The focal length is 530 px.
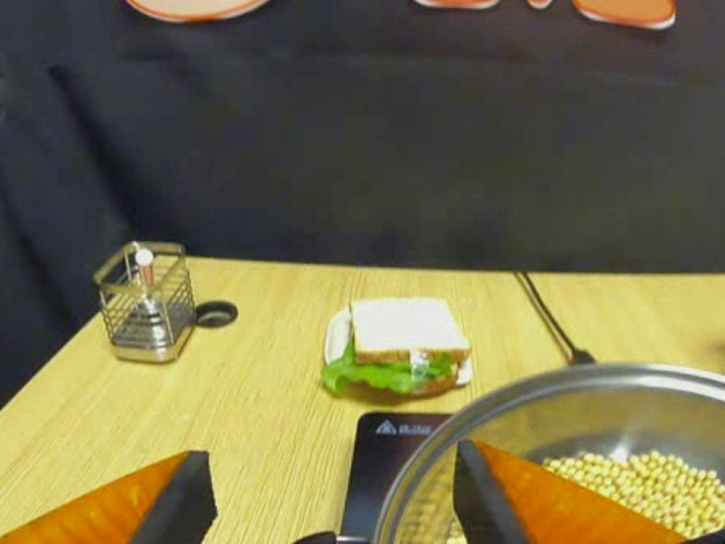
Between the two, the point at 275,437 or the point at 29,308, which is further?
the point at 29,308

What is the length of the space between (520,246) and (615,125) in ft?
0.76

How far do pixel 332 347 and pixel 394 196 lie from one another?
0.900 ft

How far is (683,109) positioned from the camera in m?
0.57

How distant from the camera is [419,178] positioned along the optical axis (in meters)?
0.65

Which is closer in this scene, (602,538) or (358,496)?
(602,538)

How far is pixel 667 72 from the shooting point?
0.55 m

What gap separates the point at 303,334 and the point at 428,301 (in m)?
0.13

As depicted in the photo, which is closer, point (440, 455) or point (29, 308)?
point (440, 455)

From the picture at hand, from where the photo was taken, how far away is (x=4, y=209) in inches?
25.61

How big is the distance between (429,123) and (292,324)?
1.058 feet

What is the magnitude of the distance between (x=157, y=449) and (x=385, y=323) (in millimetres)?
238

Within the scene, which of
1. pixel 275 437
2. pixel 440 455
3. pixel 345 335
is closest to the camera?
pixel 440 455

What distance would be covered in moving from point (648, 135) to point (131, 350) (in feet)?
2.24

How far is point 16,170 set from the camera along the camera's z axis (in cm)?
64.6

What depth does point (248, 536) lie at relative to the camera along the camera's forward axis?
0.954 feet

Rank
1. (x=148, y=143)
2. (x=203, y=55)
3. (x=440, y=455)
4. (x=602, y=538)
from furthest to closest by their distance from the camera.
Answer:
(x=148, y=143) > (x=203, y=55) > (x=440, y=455) > (x=602, y=538)

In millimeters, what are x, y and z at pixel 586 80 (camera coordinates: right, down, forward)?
(288, -265, 567)

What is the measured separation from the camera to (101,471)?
325 mm

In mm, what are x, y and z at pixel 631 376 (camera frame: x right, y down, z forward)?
(155, 70, 265)

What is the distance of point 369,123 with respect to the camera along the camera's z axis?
619 mm

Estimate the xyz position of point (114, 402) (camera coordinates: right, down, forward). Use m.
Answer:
(-0.213, 0.134, 0.403)

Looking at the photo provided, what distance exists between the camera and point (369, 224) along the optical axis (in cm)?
69.5
